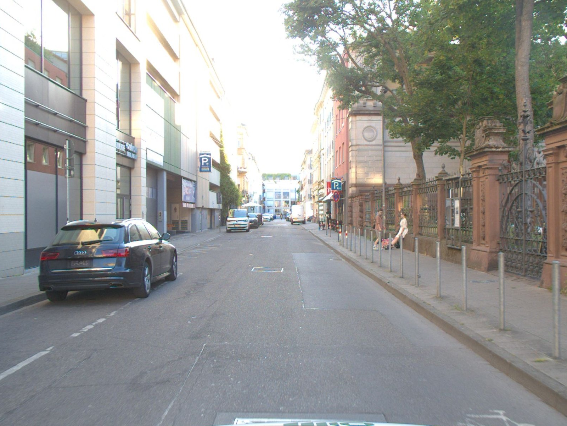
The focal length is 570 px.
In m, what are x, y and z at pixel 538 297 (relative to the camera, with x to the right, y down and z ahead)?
(4.25, 1.34, 9.45)

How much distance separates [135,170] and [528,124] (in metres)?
19.6

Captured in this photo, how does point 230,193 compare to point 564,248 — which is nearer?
point 564,248

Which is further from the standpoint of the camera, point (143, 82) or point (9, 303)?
point (143, 82)

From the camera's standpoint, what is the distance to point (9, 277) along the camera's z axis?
1422 centimetres

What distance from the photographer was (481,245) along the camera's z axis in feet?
46.9

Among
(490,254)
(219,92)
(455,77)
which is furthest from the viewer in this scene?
(219,92)

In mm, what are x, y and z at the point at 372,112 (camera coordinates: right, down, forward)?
(6251, -6722, 39827)

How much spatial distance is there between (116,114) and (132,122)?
4231mm

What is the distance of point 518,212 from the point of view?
12.5m

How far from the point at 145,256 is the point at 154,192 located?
23.6 metres

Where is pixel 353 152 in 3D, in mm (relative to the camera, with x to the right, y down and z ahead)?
(4959, -4099, 40325)

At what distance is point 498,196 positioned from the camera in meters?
13.5

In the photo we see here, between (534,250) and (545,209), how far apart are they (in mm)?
1060

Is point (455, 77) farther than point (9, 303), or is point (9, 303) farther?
point (455, 77)

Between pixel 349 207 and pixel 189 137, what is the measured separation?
12946 millimetres

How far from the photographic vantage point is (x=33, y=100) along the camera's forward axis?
16.2m

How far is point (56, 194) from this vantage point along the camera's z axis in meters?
18.3

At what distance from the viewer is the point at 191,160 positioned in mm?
43899

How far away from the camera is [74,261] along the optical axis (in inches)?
399

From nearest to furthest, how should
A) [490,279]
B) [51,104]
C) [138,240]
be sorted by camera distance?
1. [138,240]
2. [490,279]
3. [51,104]

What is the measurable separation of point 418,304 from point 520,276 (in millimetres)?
3542

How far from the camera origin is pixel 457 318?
8216 mm
